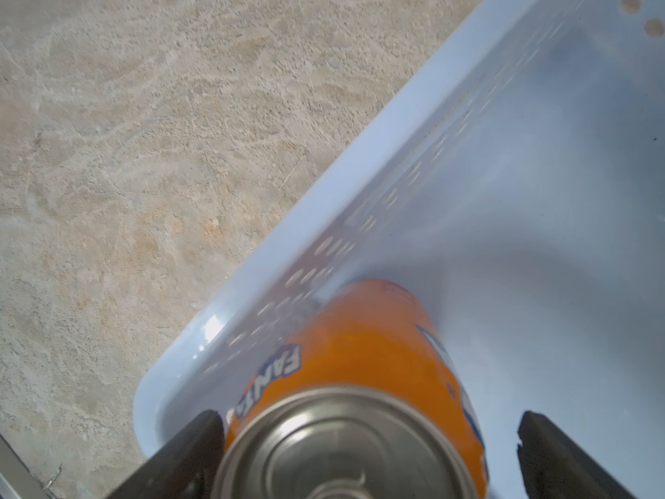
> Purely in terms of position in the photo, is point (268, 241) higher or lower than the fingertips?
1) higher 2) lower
1
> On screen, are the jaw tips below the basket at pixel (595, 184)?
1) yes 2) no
1
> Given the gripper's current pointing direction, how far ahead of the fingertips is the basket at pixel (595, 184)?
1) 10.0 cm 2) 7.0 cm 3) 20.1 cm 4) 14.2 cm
1
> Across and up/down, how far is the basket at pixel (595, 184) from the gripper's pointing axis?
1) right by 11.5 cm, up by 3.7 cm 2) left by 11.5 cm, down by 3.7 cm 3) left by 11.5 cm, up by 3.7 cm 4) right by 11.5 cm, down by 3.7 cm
1
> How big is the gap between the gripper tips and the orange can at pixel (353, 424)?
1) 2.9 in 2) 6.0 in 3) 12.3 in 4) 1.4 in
4
